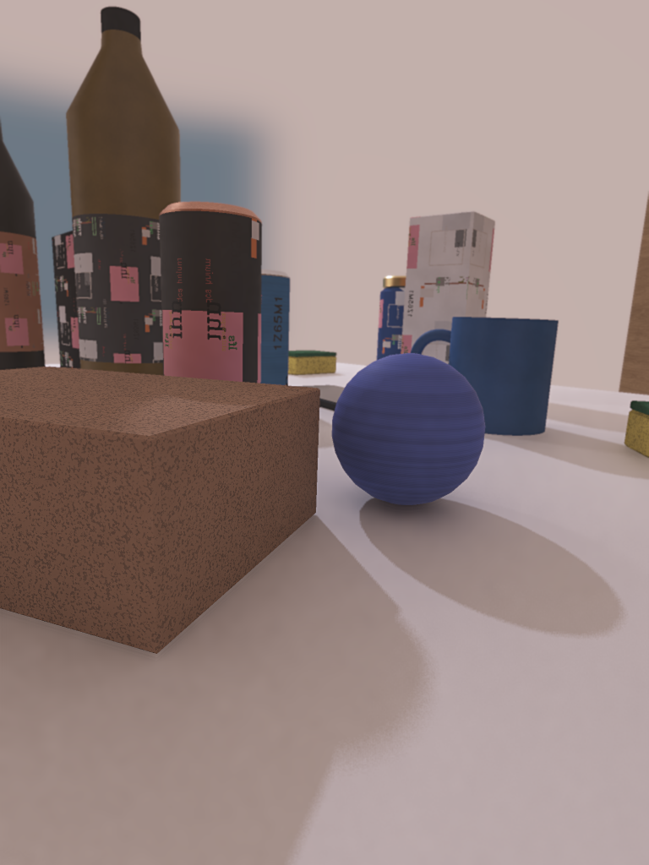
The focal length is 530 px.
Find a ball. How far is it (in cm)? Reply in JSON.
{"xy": [408, 429], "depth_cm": 20.2}
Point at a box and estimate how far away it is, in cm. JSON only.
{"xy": [445, 274], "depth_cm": 61.3}
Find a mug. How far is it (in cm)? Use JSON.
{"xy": [503, 367], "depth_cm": 38.9}
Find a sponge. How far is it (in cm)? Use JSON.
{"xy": [311, 362], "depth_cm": 79.8}
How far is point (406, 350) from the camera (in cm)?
65.8
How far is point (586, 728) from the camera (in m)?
0.107
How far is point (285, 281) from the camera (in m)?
0.475
